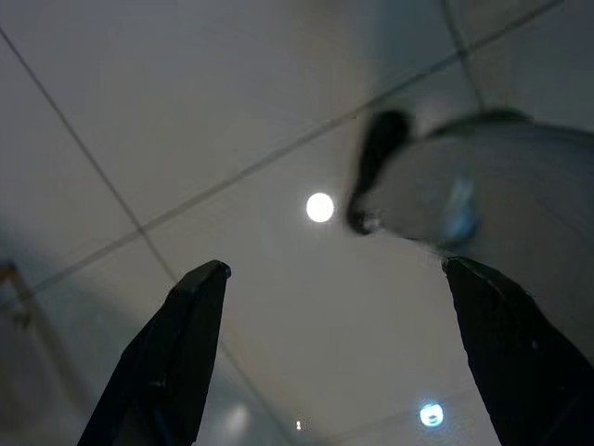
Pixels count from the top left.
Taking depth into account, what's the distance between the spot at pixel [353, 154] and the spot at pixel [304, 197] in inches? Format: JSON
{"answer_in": 4.2}
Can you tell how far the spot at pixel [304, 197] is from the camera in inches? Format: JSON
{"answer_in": 25.1}
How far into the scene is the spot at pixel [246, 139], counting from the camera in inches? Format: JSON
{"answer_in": 24.4}
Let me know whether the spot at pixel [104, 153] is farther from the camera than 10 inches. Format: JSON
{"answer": true}
